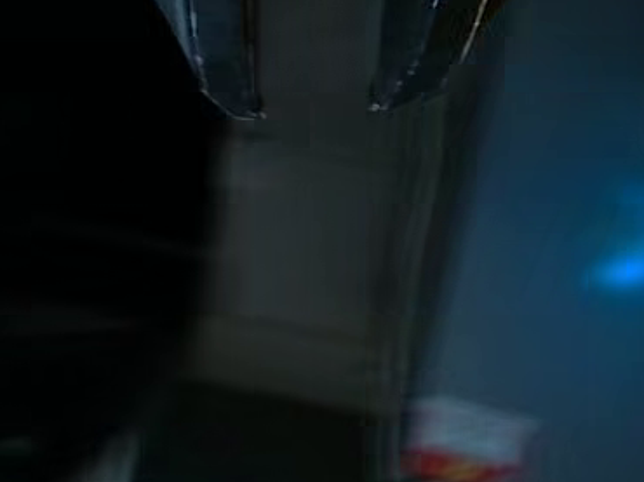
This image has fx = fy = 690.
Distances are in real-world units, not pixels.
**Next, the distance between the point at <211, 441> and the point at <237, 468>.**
4.8 centimeters

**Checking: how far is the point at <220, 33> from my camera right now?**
7.7 centimeters

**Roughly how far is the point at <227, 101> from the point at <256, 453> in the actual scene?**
84.0 centimeters

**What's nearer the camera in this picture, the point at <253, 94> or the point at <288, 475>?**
the point at <253, 94>

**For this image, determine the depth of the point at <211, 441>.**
87.9 centimeters

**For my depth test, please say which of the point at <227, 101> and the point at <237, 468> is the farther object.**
the point at <237, 468>

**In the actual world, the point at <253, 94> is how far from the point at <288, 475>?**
84.5 centimeters

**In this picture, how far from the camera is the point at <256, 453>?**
88.1 centimeters

